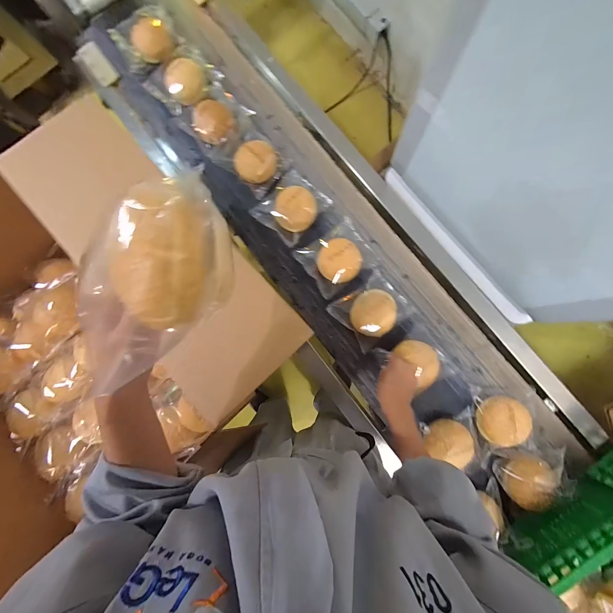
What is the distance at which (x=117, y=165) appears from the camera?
2.239 feet

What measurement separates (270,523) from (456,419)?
0.522 metres

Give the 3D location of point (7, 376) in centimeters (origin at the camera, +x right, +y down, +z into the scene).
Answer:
(-63.7, 14.8, 59.8)

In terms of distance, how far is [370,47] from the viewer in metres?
1.291

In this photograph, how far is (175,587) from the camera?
0.169 m

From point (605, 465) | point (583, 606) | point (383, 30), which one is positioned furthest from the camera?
point (383, 30)

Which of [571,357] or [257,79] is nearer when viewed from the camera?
[257,79]

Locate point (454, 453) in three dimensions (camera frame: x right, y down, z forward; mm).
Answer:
(290, 289, 553)

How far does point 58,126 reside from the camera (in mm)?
568

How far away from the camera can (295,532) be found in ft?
0.613

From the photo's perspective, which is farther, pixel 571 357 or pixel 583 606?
pixel 571 357

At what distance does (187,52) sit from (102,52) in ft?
0.804

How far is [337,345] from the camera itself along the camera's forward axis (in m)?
0.649

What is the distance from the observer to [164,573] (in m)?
0.181

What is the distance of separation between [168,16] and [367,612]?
1.130 meters

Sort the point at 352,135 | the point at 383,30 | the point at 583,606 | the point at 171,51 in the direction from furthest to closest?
the point at 352,135
the point at 383,30
the point at 171,51
the point at 583,606

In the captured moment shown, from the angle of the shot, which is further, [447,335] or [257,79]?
[257,79]

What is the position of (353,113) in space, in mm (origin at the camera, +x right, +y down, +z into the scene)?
(257, -1048, 1527)

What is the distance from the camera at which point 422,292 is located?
0.648 m

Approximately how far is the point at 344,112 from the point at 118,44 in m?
1.144

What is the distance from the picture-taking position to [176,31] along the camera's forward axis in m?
0.717

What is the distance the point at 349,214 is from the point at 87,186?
24.04 inches

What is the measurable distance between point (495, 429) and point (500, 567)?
1.236 feet
